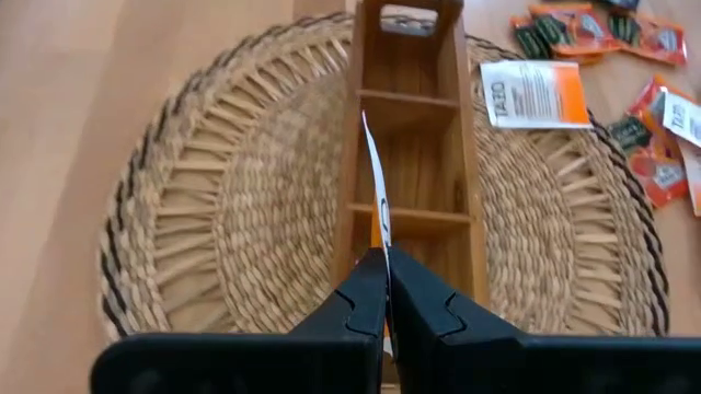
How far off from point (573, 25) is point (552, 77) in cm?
8.7

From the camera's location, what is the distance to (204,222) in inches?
8.95

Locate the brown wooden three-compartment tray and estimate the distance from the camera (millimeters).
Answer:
(408, 165), 252 millimeters

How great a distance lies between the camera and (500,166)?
269 millimetres

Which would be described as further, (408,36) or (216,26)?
(216,26)

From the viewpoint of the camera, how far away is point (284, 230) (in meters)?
0.231

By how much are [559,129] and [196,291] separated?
0.295 metres

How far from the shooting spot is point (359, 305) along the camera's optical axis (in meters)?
0.067

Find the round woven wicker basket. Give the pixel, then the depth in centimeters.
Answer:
(230, 208), 23.2 centimeters

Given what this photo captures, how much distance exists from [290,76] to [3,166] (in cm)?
20.1

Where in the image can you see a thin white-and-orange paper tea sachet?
(381, 203)

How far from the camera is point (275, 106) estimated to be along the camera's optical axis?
0.885 feet

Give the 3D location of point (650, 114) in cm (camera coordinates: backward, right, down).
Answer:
(-30.8, 26.0, -7.7)

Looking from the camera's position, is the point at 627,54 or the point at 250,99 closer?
the point at 250,99

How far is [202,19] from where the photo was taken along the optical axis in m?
0.301

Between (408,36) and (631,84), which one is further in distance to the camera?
(631,84)

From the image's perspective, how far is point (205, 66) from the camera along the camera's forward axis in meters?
0.280

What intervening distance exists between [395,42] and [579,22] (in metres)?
0.207

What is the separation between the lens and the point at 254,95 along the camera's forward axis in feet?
0.891

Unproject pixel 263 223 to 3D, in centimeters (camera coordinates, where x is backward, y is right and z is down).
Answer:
(-23.1, -5.9, 1.4)
